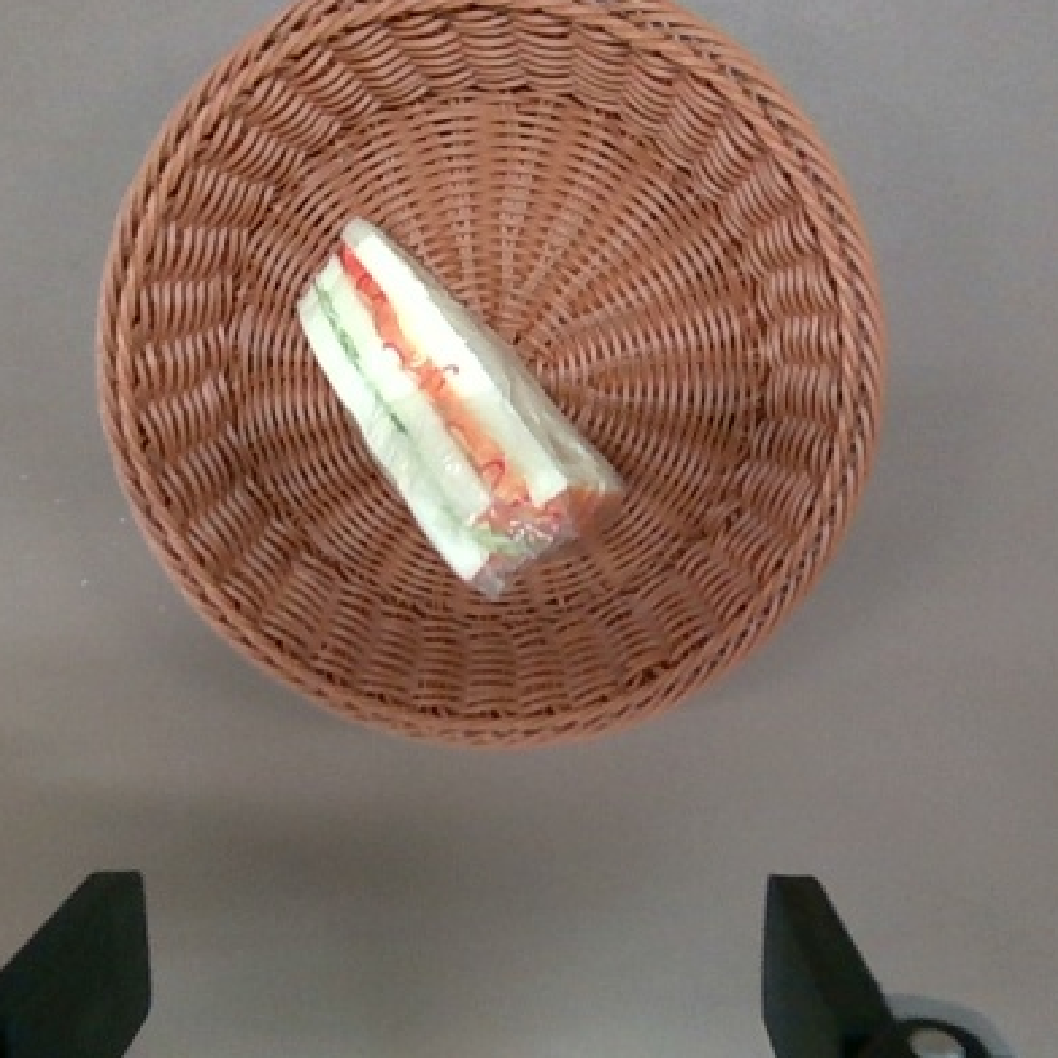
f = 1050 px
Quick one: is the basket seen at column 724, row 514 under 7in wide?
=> No.
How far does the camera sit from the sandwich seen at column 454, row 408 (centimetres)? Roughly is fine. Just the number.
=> 34
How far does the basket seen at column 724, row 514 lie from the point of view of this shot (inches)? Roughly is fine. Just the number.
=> 17
